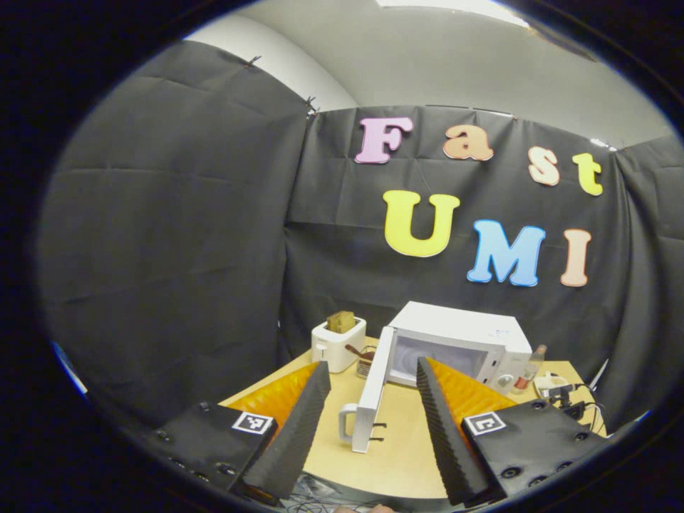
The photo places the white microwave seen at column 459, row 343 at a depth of 50.9 cm.
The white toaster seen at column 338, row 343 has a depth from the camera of 68.0 cm.
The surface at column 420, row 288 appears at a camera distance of 98.8 cm.
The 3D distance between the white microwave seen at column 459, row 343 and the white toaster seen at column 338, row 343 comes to 37.1 cm.
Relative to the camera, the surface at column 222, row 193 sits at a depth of 82.2 cm.
